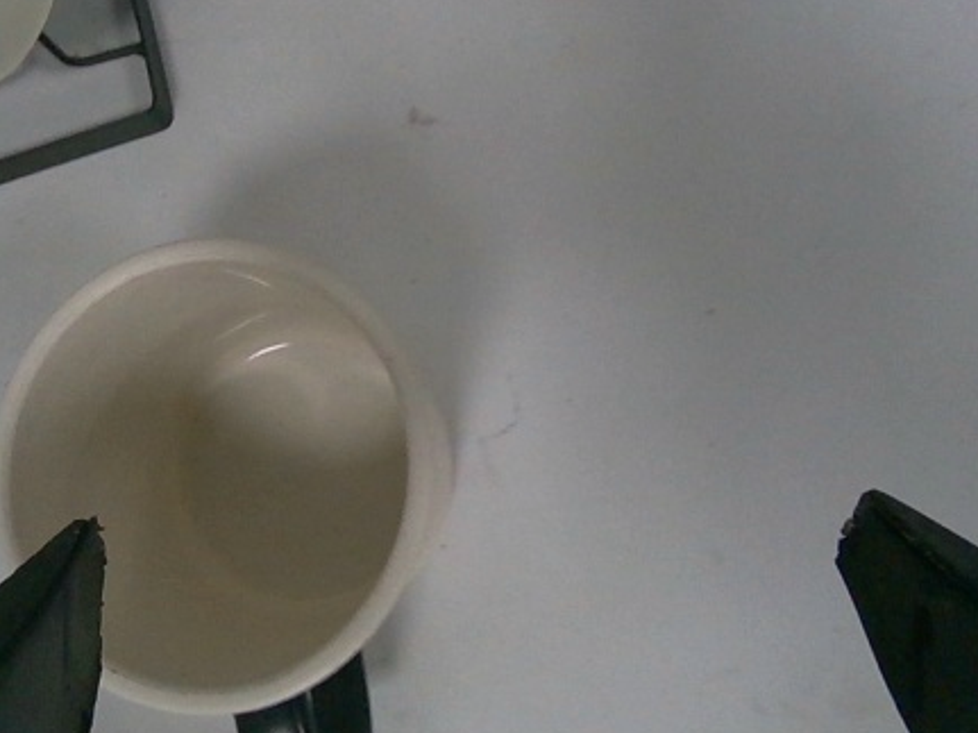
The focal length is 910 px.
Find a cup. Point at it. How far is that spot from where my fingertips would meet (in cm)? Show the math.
Where the fingertips would meet: pixel (433, 525), depth ≈ 10.0 cm
Cup: pixel (221, 468), depth ≈ 26.6 cm
Forward = object depth − fingertip depth = 26.6 − 10.0 = 16.6 cm
Right of the fingertips ≈ -4.9 cm
Down from the fingertips ≈ 2.1 cm
Distance = √(forward² + right² + down²) = √(16.6² + (-4.9)² + 2.1²) = 17.4 cm
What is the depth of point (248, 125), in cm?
28.2
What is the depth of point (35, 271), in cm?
28.7
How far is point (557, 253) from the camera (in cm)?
25.9
